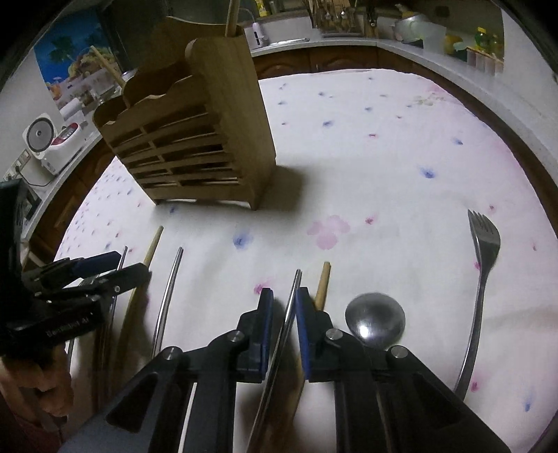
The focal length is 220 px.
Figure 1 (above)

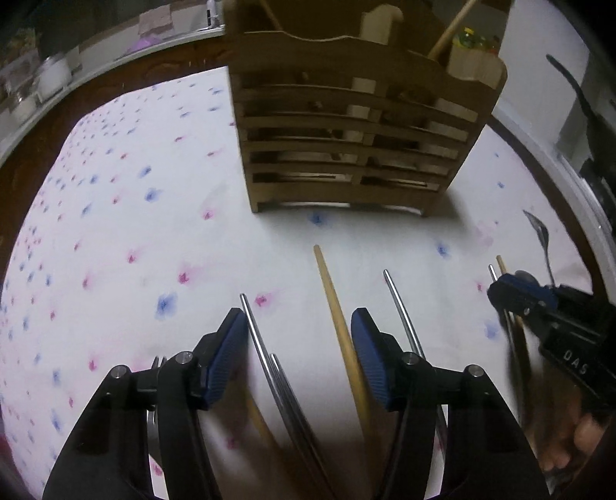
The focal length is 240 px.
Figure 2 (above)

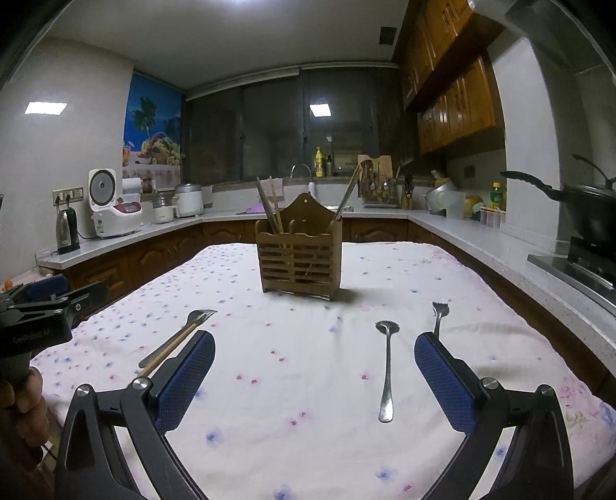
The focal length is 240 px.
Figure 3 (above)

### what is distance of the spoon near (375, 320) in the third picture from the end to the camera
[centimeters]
10.6 centimetres.

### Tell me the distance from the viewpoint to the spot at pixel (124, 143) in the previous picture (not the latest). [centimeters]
21.1 centimetres.

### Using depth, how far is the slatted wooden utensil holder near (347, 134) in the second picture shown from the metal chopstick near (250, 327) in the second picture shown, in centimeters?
11.4 centimetres.

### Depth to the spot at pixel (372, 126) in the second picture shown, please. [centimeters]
10.7 centimetres.

